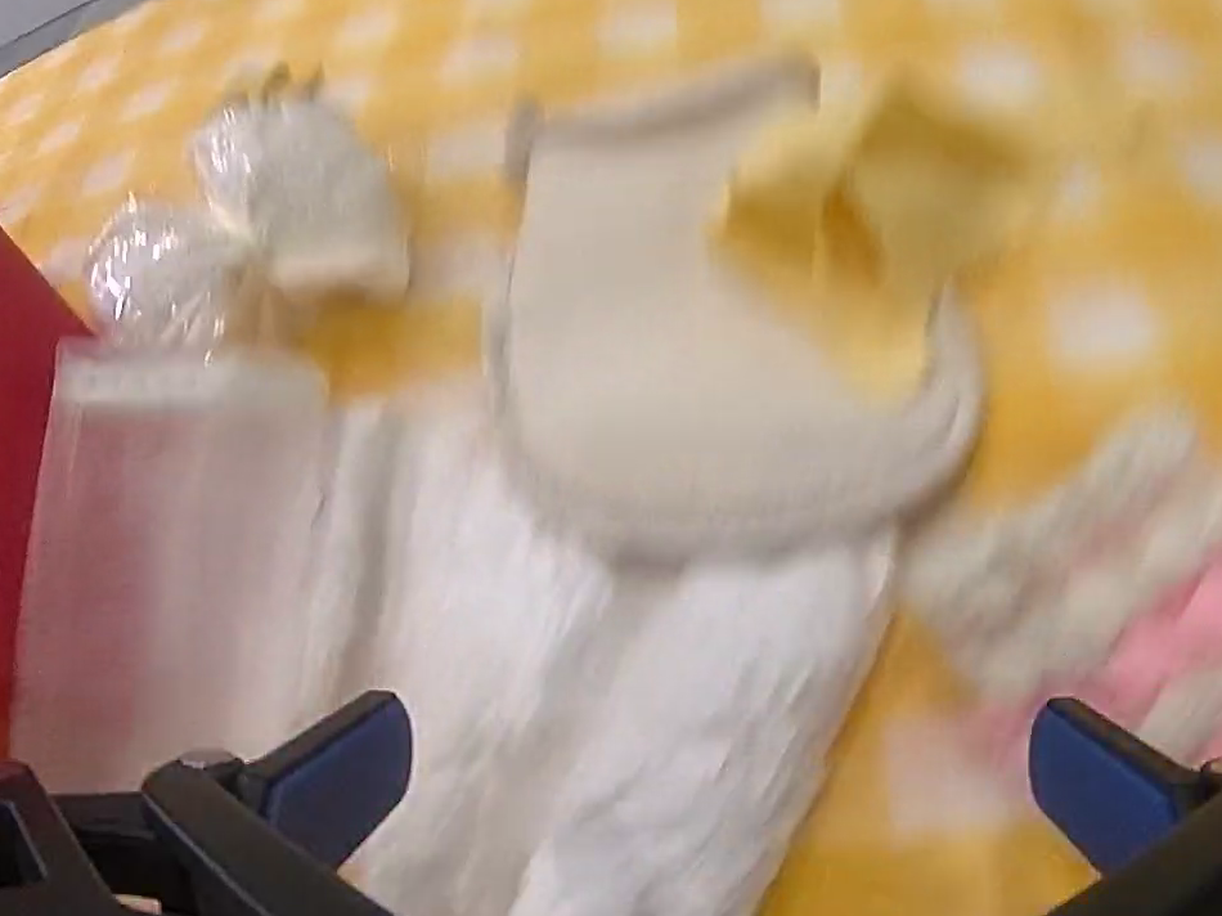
To fit around the pale yellow cloth near <856, 209>, the fingers should spread 6.3 cm.
In the real scene, the white crinkled cloth near <620, 731> and the pale yellow cloth near <856, 209> are separated by 13.3 cm, point to point.
